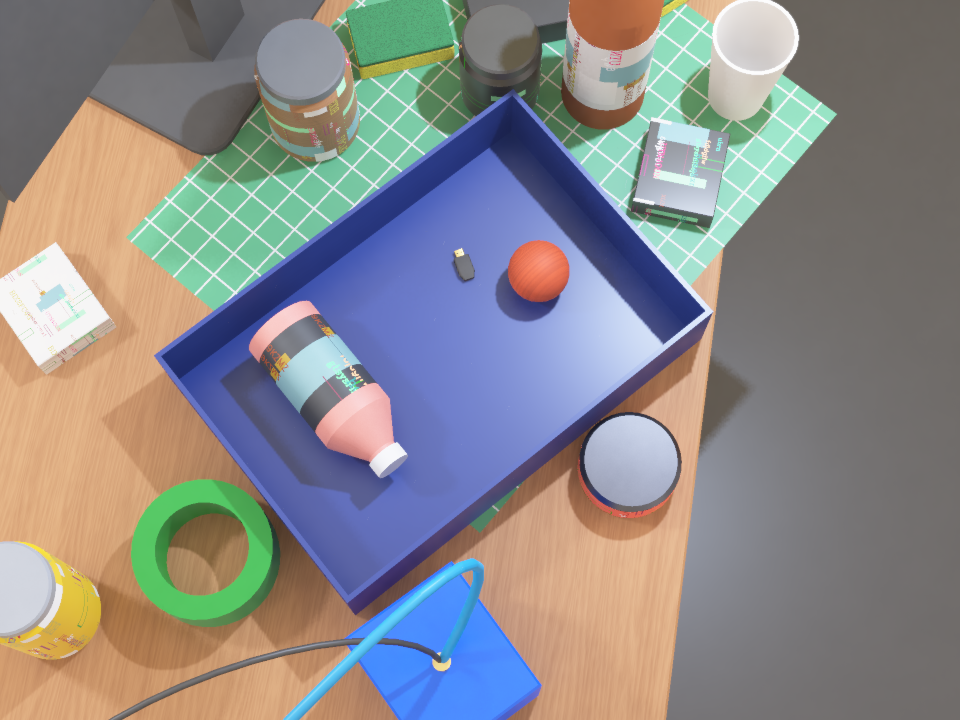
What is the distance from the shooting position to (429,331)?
53.44 inches

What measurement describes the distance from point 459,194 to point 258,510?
339 millimetres

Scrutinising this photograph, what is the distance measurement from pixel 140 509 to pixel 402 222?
33.7 cm

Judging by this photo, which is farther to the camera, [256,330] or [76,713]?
[256,330]

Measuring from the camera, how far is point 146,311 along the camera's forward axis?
1.368 meters

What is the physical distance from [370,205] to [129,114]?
0.844ft

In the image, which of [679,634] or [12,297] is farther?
[679,634]

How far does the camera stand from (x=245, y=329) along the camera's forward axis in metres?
1.359

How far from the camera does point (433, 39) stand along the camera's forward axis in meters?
1.408

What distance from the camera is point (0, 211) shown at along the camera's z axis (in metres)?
2.155

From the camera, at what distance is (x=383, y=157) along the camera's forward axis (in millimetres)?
1408

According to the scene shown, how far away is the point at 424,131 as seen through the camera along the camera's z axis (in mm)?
1415

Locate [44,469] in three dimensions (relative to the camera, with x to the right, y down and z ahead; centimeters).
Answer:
(-37.0, 9.3, 132.8)

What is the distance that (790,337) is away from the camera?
2.095 m

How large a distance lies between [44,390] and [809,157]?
1210mm

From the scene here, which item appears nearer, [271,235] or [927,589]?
[271,235]

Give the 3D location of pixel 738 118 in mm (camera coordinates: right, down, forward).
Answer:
(233, -218, 1410)
